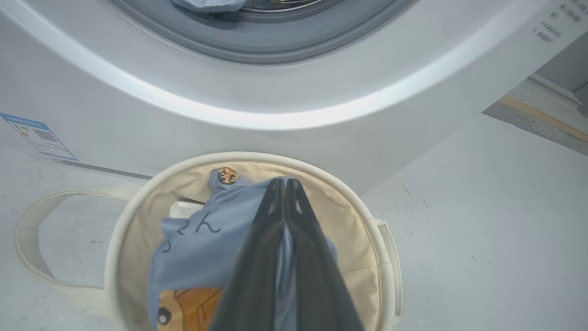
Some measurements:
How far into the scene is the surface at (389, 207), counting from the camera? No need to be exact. approx. 0.60 metres
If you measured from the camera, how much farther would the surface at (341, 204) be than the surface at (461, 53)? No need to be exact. approx. 0.14 metres
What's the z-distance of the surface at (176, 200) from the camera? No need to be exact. approx. 0.32 metres
